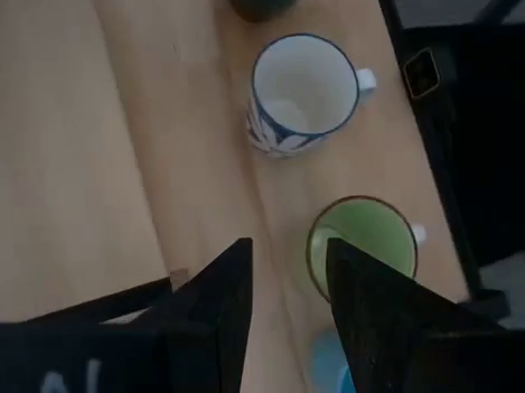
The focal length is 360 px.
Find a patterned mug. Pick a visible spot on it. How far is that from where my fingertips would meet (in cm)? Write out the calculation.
Where the fingertips would meet: at (296, 258), depth ≈ 11.0 cm
Patterned mug: at (310, 86), depth ≈ 28.9 cm
Forward = object depth - fingertip depth = 28.9 - 11.0 = 17.9 cm
Right of the fingertips ≈ 2.8 cm
Down from the fingertips ≈ -10.5 cm
Distance = √(forward² + right² + down²) = √(17.9² + 2.8² + (-10.5)²) = 20.9 cm
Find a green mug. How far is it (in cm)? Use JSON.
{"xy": [361, 220], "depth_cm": 29.2}
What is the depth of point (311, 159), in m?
0.388
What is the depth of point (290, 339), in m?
0.351
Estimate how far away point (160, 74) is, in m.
0.374
